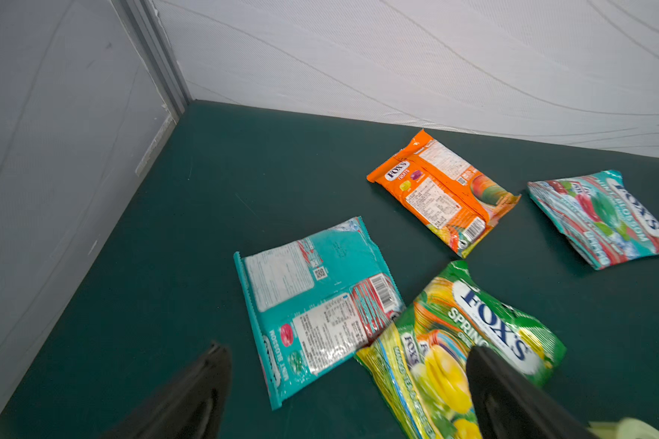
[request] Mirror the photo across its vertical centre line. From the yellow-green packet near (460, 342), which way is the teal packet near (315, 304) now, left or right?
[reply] right
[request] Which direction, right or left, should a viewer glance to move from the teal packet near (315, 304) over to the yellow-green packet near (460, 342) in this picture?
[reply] right
